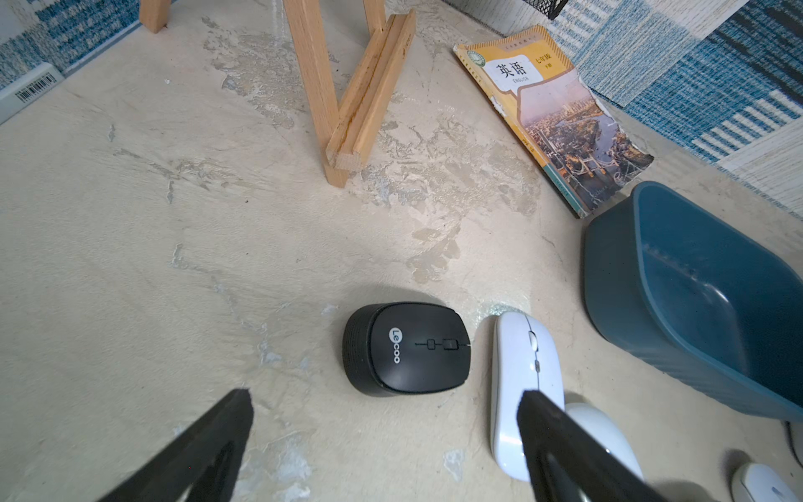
Distance from the end of the fingers to the teal storage box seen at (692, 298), please. -> Close to 424 millimeters.
What's the along-axis gap between the gripper tips and the black mouse seen at (405, 340)? -> Estimated 75 millimeters.
left or right of the jaws: the black mouse seen at (405, 340) -> It's right for the black mouse seen at (405, 340).
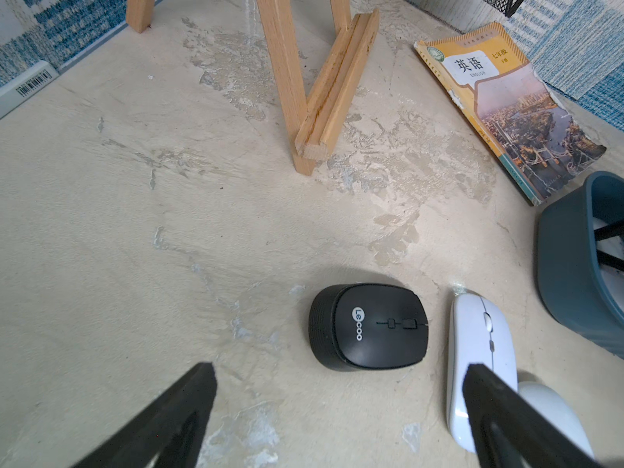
Distance from the end of the fingers to the black mouse seen at (366, 320), please. -> Close to 90 millimeters.
What's the along-axis gap between the gripper tips and the slim white mouse seen at (481, 342)? -> Estimated 85 millimeters.
left or right of the jaws: the slim white mouse seen at (481, 342) -> It's right for the slim white mouse seen at (481, 342).
